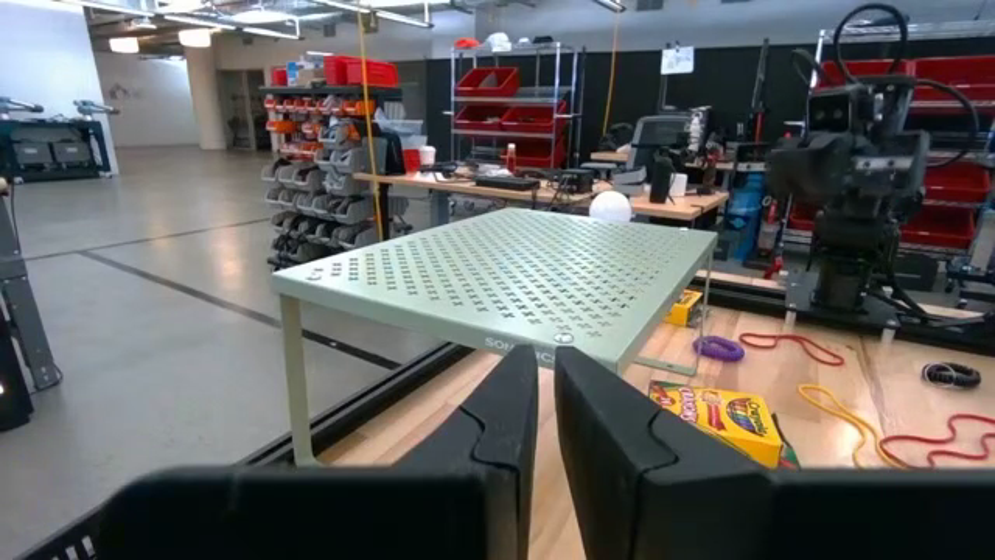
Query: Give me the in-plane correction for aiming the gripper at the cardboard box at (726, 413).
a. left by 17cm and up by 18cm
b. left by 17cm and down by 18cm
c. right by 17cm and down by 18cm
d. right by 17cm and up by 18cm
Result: c. right by 17cm and down by 18cm
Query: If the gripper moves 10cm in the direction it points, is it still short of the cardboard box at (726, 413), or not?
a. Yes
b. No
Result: a. Yes
